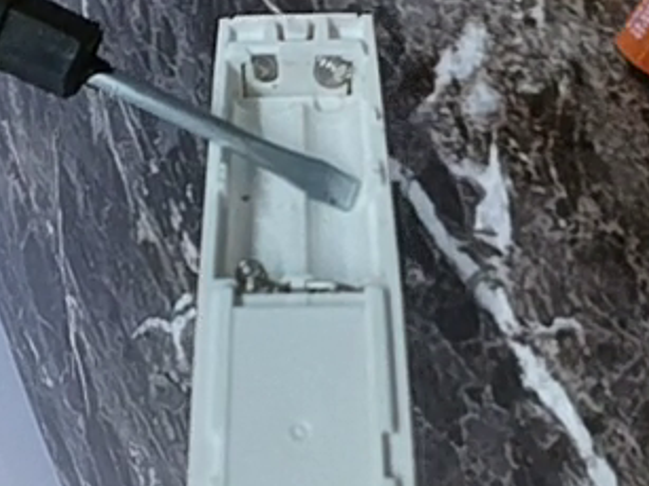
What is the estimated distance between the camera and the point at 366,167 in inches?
4.52

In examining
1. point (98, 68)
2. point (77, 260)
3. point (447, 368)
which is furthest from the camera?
point (77, 260)

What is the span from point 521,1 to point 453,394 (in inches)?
3.40

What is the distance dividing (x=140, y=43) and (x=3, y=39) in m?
0.14

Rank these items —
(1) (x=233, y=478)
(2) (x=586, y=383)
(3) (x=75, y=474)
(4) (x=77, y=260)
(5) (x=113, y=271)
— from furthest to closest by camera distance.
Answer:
(3) (x=75, y=474)
(4) (x=77, y=260)
(5) (x=113, y=271)
(2) (x=586, y=383)
(1) (x=233, y=478)

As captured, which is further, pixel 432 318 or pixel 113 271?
pixel 113 271

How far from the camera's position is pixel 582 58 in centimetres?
11.5

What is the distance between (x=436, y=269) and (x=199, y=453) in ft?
0.26

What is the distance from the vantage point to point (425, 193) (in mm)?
152

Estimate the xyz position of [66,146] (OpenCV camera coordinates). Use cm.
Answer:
(-11.9, -4.5, 31.9)

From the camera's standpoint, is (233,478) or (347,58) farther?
(347,58)

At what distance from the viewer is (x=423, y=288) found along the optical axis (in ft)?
0.53

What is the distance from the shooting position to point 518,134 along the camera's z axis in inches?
5.10

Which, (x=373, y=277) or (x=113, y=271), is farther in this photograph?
(x=113, y=271)

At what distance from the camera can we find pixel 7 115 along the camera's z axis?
0.39m

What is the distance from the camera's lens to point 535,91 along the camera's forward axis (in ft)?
0.41

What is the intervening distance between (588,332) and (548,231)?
0.79 inches

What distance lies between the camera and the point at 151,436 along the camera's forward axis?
325mm

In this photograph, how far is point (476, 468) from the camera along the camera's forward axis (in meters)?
0.16

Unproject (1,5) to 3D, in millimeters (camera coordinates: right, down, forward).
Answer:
(-49, -37, 99)

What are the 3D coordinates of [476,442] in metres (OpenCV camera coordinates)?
(0.035, 0.045, 0.157)

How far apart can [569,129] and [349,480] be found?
72mm
